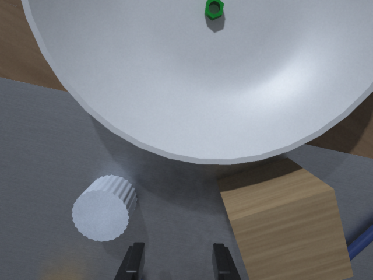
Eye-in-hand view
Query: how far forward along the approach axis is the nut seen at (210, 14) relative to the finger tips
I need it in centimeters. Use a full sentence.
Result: In the gripper's forward direction, the gap from the tips to the nut seen at (210, 14) measures 2.8 cm.
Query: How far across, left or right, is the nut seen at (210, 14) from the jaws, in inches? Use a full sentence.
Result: The side-to-side move that centers the gripper on the nut seen at (210, 14) is 0.7 in right.
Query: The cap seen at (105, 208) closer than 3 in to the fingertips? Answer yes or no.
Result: yes
